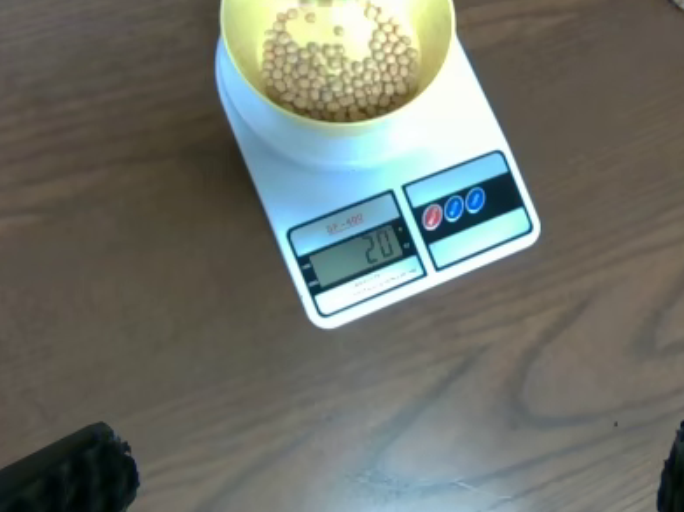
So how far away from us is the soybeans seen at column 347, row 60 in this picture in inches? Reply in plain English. Along the camera's viewing axis, the soybeans seen at column 347, row 60 is 13.0 inches out.
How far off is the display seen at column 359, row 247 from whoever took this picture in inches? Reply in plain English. The display seen at column 359, row 247 appears at a camera distance of 13.1 inches.
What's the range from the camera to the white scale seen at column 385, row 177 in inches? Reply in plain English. The distance from the camera to the white scale seen at column 385, row 177 is 13.3 inches.
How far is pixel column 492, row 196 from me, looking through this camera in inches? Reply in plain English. Looking through the camera, pixel column 492, row 196 is about 13.4 inches away.
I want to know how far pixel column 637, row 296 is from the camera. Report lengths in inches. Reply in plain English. Pixel column 637, row 296 has a depth from the camera of 13.6 inches.
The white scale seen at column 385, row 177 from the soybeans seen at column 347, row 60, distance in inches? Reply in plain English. The white scale seen at column 385, row 177 and the soybeans seen at column 347, row 60 sit about 2.8 inches from each other.
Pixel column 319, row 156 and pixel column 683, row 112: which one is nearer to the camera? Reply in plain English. Of pixel column 319, row 156 and pixel column 683, row 112, the shallower in depth is pixel column 319, row 156.
